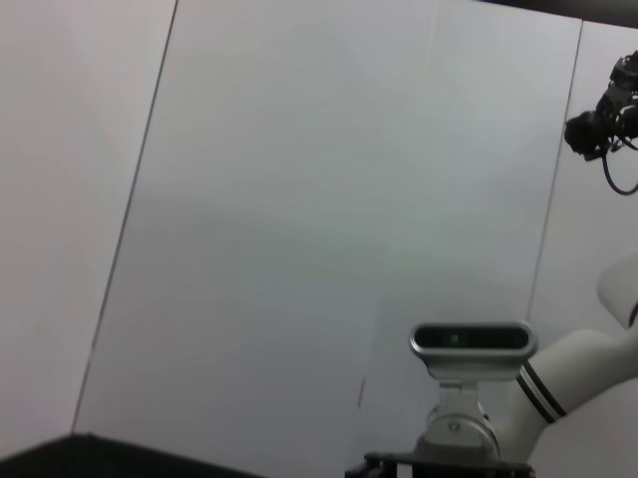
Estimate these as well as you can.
Need depth of the surface at (358,78) from the camera. In cm, please. Format: JSON Answer: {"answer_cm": 84.4}
Let me know the depth of the surface at (121,14). In cm, please. Format: JSON Answer: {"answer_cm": 74.8}
Checking: how far is the surface at (395,304) from my camera right now in cm? Format: JSON Answer: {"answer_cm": 82.2}
Under 100 centimeters from the camera, the surface at (36,429)? Format: JSON Answer: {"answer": true}
Estimate the camera's range to the surface at (291,400). In cm, please. Format: JSON Answer: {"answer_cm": 81.2}
Depth estimate for the surface at (632,236), please. In cm, please. Format: JSON Answer: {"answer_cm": 92.1}
Distance from the surface at (333,401) to the surface at (395,304) in cm? Format: JSON Answer: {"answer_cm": 15.4}
